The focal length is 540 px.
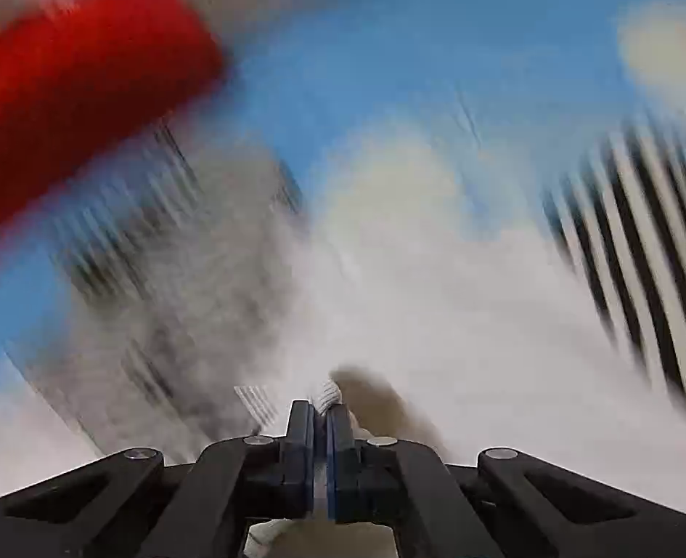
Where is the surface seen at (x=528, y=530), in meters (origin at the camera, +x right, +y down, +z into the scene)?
(0.026, 0.035, 0.067)

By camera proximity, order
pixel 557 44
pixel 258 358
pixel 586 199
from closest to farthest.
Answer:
pixel 586 199 < pixel 258 358 < pixel 557 44

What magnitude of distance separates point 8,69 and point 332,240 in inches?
21.28

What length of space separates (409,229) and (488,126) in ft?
0.400

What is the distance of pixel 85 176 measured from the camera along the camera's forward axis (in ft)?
2.337

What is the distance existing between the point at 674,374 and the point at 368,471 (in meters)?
0.179

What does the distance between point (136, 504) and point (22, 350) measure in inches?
20.47

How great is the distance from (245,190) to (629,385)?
1.109ft

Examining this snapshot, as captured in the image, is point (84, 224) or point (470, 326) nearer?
point (470, 326)

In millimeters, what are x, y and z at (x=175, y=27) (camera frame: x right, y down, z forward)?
(-222, -339, 652)

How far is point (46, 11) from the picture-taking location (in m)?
0.662

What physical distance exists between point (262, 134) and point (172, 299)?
0.251m

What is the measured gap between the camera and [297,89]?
626 millimetres

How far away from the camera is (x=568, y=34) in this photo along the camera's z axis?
0.464 meters

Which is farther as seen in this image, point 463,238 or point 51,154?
point 51,154

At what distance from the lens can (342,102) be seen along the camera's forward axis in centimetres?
55.0

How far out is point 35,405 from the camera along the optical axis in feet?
1.296

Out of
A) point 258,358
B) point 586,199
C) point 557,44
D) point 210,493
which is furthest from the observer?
point 557,44

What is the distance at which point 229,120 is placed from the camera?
65.6 centimetres

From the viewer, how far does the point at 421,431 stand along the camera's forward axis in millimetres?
244

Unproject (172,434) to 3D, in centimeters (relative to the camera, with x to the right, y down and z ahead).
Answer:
(-10.4, 9.4, 31.2)

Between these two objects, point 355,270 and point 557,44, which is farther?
point 557,44

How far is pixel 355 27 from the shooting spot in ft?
2.334
